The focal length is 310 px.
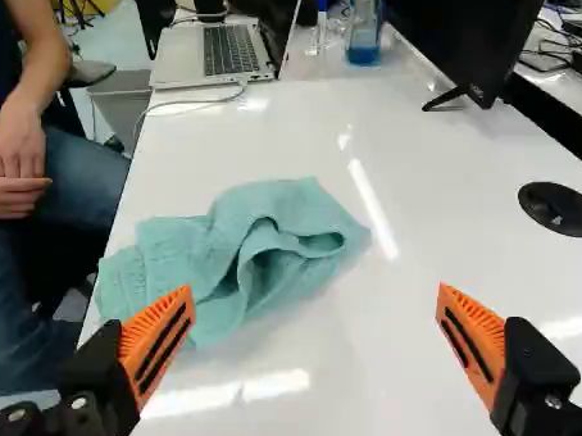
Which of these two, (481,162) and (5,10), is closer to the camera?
(481,162)

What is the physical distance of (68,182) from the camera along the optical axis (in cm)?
65.8

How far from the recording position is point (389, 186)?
1.213 ft

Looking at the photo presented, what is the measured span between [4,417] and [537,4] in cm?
52.6

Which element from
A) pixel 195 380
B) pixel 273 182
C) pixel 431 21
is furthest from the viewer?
pixel 431 21

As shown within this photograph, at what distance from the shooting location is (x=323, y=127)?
467mm

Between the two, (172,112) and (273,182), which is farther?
(172,112)

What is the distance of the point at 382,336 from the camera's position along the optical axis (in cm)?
24.3

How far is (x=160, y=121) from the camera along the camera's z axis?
49.3 centimetres

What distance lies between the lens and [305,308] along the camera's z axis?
0.263 meters

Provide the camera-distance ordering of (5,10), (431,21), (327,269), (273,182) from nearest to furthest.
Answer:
(327,269) < (273,182) < (431,21) < (5,10)

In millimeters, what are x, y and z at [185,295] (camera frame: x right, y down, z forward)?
(-59, 44, 176)

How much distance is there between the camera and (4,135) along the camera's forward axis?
0.581 m

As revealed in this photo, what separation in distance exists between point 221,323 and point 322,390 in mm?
90

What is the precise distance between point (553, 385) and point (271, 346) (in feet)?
0.614

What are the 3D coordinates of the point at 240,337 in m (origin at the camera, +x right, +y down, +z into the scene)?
(-0.041, 0.097, 0.248)

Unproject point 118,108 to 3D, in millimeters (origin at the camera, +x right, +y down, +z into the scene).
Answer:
(-825, -525, 1535)

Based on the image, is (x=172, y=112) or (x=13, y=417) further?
(x=172, y=112)

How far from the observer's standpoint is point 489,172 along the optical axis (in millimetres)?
381

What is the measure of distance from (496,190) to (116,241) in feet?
1.429

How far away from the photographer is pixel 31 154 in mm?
603

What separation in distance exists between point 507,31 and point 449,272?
0.311 meters

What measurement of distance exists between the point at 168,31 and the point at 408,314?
0.805 m
